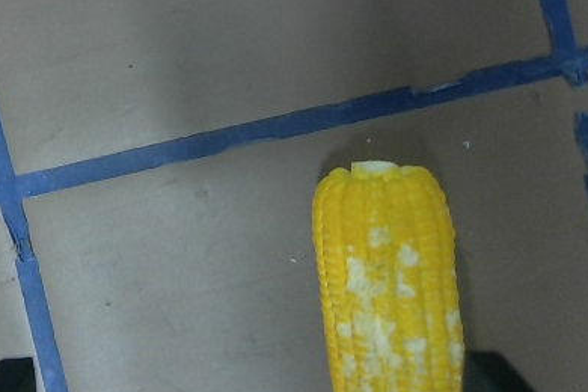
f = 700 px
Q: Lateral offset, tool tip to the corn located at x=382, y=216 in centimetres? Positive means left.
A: -5.5
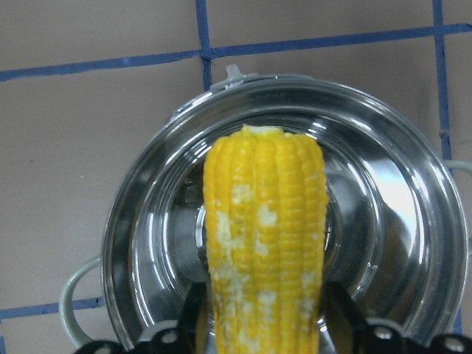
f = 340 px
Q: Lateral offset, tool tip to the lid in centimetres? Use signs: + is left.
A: -11.0
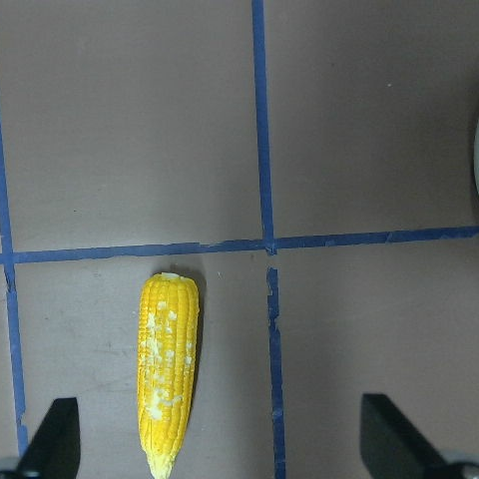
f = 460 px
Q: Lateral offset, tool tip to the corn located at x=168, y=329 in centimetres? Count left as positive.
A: +2.3
